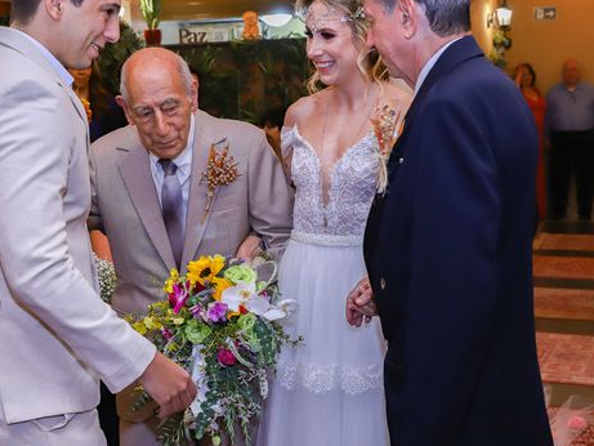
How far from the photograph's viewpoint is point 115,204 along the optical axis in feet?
9.11

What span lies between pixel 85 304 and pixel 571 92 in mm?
10351

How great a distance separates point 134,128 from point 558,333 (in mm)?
4223

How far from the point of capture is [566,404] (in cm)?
476

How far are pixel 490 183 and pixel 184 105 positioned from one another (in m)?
1.25

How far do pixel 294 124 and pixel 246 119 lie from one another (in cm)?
472

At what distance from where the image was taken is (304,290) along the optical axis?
2867mm

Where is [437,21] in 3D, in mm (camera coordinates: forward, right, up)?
(1846, 276, 396)

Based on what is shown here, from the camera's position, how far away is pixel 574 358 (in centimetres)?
573

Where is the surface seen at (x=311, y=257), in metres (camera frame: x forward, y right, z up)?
(2.89, 0.04, -0.11)

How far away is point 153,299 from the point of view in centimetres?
275

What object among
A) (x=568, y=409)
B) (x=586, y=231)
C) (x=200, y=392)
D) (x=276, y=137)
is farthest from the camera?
(x=586, y=231)

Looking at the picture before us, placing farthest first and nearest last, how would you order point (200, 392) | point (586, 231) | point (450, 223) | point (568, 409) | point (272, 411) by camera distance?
1. point (586, 231)
2. point (568, 409)
3. point (272, 411)
4. point (200, 392)
5. point (450, 223)

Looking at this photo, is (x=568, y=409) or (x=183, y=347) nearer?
(x=183, y=347)

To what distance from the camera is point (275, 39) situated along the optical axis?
779 centimetres

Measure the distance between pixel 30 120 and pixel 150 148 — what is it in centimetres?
105

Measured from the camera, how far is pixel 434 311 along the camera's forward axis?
167cm

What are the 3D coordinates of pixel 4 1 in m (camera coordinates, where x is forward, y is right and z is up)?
(7.73, -2.42, 1.83)

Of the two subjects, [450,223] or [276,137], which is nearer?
[450,223]

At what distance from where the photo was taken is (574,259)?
28.9 feet

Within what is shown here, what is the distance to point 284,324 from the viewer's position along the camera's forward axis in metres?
2.85

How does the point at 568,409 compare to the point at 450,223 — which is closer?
the point at 450,223

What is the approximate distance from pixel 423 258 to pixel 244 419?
3.39 ft
